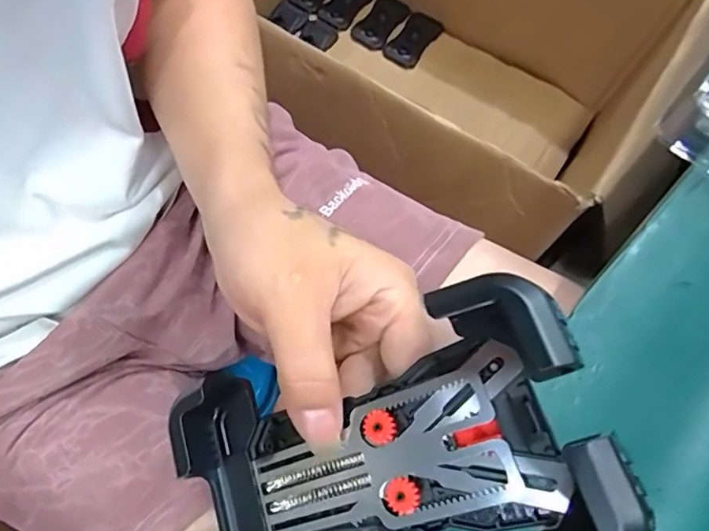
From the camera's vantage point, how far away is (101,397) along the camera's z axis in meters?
0.345

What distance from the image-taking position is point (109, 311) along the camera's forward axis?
329 mm

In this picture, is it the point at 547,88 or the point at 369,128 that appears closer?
the point at 369,128

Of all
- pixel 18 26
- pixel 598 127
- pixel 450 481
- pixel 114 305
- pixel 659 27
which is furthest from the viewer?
pixel 598 127

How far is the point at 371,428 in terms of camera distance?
182 mm

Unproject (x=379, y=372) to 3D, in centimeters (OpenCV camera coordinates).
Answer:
(0.9, 4.3, 20.6)

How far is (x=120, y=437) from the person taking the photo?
0.328 metres

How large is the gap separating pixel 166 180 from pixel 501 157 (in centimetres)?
31.9

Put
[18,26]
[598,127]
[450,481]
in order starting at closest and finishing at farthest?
[450,481] < [18,26] < [598,127]

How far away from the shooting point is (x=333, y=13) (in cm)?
94.5

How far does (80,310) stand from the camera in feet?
1.048

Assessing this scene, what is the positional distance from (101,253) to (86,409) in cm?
11.2

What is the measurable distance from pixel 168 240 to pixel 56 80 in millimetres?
120

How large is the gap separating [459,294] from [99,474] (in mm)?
273

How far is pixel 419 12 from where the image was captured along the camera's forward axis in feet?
3.172

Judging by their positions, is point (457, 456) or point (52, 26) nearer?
point (457, 456)

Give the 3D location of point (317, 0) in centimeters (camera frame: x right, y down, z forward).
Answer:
(-7.2, -45.4, 94.7)

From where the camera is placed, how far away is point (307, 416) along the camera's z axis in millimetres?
183

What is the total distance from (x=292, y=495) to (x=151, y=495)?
0.158m

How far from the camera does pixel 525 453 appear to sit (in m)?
0.166

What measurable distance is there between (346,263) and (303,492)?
0.292 feet

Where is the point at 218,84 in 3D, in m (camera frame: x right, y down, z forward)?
(-0.071, -0.090, 0.267)

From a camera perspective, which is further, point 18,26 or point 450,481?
point 18,26
